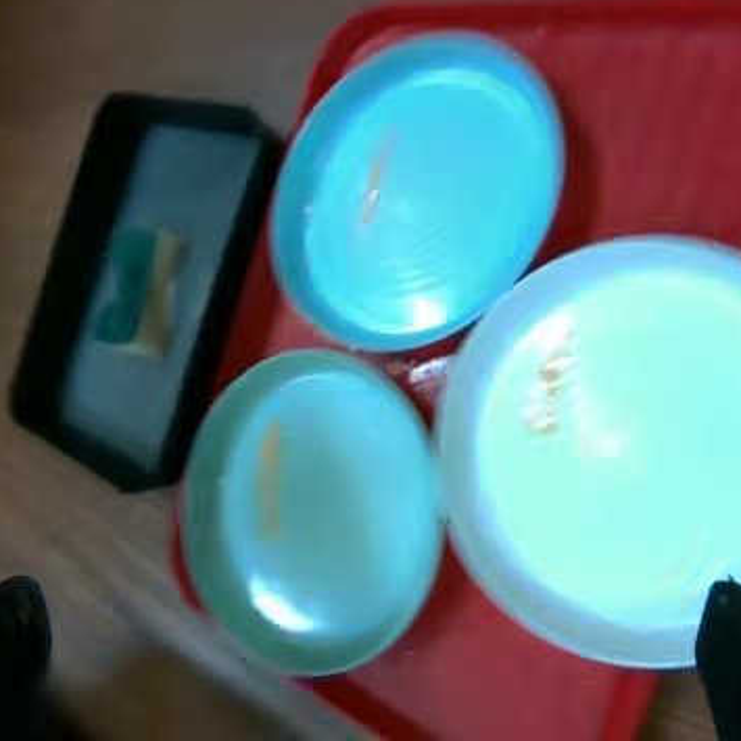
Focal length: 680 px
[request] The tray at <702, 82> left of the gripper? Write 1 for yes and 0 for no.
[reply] 0
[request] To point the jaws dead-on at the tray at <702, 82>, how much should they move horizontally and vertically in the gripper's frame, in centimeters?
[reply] It's 16cm right and 6cm up in the gripper's frame.
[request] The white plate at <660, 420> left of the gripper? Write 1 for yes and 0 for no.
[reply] 0
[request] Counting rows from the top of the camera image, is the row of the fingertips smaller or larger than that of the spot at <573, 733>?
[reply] The row number is smaller for the fingertips.
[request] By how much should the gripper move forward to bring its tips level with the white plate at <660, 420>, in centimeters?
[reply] About 20cm along the axis.
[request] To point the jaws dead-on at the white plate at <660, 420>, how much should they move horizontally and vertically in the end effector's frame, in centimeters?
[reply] It's 13cm right and 8cm down.
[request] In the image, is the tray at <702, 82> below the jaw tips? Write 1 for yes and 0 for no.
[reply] 0.
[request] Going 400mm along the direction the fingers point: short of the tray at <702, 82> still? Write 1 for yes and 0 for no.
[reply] 0
